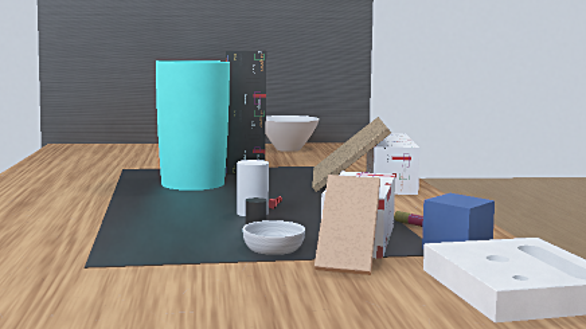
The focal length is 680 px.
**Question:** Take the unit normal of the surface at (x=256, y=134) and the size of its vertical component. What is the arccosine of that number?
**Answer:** 90 degrees

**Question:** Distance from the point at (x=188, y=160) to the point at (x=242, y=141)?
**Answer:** 12.3 cm

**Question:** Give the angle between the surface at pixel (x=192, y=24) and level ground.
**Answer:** 90 degrees

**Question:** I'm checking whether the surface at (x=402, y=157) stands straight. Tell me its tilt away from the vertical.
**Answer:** 0 degrees

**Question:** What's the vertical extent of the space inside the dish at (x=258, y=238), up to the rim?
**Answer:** 1.2 cm

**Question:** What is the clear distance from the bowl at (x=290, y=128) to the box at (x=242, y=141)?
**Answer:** 11.7 cm

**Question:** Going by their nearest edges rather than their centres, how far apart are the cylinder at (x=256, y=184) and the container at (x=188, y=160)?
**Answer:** 10.9 cm

